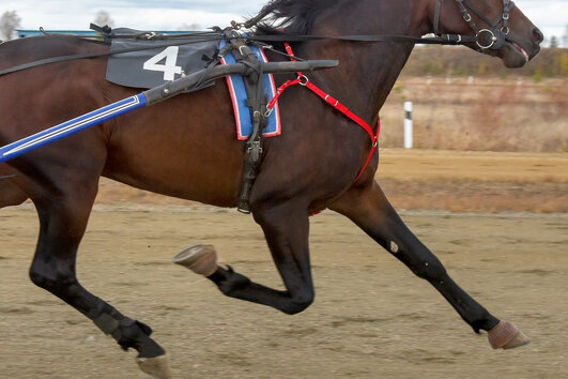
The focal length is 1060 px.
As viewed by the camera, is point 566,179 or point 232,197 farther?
point 566,179

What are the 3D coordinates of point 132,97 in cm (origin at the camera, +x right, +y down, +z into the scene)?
(-60, -36, 416)

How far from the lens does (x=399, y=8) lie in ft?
15.9

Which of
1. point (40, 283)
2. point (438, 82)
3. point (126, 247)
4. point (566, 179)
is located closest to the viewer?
point (40, 283)

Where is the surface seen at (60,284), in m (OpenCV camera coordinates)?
(-0.93, 0.39, 4.38)

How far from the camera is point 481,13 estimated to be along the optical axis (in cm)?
492

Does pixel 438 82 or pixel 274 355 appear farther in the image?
pixel 438 82

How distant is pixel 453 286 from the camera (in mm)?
4904

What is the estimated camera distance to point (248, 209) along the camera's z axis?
453cm

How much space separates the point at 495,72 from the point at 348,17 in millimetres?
39972

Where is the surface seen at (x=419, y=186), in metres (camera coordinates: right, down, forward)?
(1.34, -0.04, 10.80)

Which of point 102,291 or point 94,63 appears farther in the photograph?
point 102,291

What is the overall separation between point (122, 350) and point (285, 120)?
4.53 feet

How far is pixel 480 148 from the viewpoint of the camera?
15.3m

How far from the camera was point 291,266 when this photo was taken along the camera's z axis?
4.50 metres

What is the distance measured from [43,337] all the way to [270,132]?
169 centimetres

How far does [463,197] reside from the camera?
10182 mm

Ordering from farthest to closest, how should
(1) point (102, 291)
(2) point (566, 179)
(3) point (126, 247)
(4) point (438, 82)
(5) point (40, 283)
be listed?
(4) point (438, 82) > (2) point (566, 179) > (3) point (126, 247) > (1) point (102, 291) > (5) point (40, 283)

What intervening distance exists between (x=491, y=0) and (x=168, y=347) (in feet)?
7.31

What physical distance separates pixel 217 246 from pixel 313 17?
3071mm

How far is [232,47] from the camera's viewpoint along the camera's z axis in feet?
14.9

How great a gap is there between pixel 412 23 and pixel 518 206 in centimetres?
519

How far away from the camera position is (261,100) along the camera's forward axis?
14.4 ft
